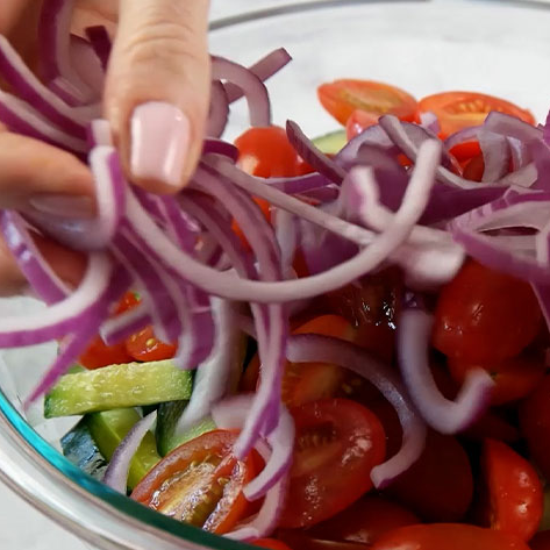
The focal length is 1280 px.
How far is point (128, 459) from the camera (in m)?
0.321
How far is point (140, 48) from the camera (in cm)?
25.5
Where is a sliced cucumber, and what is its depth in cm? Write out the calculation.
Position in the image: (118, 388)
Edges: (44, 399), (190, 377)
Size in the image = √((190 − 44)² + (399 − 377)²) = 148 px
Real size ≈ 3.8 cm
Distance = focal length × real size ÷ size in the image = 1280 × 3.8 ÷ 148 = 32.9 cm
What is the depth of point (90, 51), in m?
0.322
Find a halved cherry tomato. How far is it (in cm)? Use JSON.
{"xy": [449, 549], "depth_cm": 28.3}
